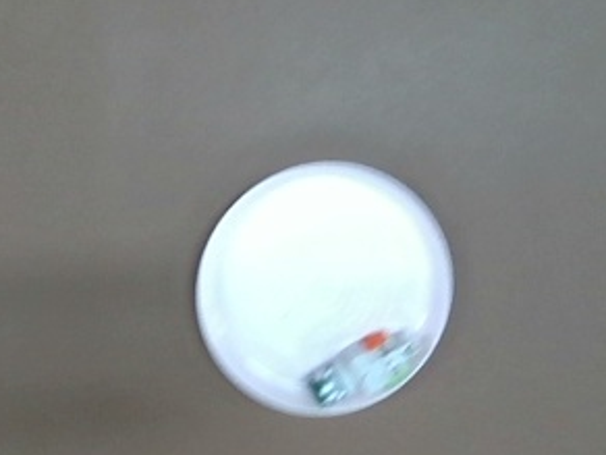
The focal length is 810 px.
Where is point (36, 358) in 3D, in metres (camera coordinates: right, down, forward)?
(-0.205, 0.100, 0.593)

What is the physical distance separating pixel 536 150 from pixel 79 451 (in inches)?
16.23

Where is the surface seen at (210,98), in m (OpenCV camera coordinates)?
(-0.068, -0.092, 0.592)

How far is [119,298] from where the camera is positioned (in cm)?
59.6

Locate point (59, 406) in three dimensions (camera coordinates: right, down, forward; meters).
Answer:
(-0.189, 0.138, 0.597)

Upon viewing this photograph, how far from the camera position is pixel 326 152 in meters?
0.603

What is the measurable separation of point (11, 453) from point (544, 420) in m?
0.418

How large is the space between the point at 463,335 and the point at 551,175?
5.22 inches

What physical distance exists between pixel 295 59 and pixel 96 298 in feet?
0.747

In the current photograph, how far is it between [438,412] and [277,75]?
0.282m

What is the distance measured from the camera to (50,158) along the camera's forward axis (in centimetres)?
58.4

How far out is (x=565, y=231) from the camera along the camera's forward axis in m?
0.624

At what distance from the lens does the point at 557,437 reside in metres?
0.635

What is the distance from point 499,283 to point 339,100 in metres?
0.181

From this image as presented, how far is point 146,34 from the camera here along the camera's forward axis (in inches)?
23.03

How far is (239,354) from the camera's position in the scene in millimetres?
601

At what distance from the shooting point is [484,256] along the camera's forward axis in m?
0.619

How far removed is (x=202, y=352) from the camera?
60.5 centimetres
